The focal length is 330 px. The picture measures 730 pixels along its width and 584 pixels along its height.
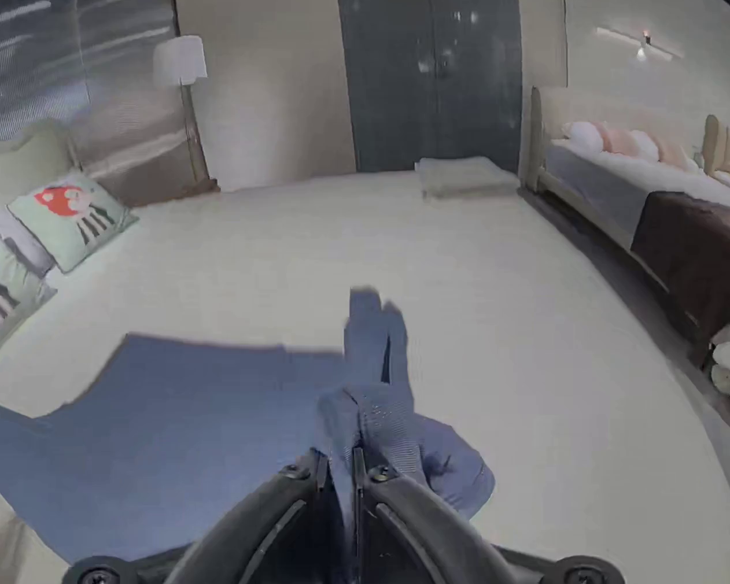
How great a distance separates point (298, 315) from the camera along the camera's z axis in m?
0.519

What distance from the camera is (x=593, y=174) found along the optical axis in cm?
160.3

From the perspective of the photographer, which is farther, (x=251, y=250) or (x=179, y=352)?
(x=251, y=250)

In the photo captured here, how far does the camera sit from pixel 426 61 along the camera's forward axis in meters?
2.202

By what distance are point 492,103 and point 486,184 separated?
2.058 meters

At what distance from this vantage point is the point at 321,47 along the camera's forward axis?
84.03 inches

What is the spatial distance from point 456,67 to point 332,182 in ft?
6.435

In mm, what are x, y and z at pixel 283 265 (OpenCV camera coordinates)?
(-168, -57, 664)

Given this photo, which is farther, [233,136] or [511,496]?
[233,136]

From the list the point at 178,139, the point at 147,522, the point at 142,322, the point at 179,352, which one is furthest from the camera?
the point at 178,139

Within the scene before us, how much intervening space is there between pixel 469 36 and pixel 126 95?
2609 mm

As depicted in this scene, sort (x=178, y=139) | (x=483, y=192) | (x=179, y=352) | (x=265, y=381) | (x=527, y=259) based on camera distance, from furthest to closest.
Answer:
1. (x=178, y=139)
2. (x=483, y=192)
3. (x=527, y=259)
4. (x=179, y=352)
5. (x=265, y=381)

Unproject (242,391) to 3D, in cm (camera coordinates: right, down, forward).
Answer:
(-15.5, 12.5, 38.5)

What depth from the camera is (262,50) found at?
2.117m

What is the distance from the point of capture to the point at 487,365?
1.334 ft

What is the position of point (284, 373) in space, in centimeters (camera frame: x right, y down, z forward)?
(-10.4, 10.6, 41.0)

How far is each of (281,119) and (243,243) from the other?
2.174 m

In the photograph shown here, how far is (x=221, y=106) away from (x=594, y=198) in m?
2.868

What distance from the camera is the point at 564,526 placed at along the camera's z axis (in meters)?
0.221

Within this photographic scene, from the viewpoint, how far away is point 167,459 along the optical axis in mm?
283

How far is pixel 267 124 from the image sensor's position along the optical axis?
2.474 m

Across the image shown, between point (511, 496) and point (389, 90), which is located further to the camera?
point (389, 90)

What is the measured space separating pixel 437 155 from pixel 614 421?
2721mm
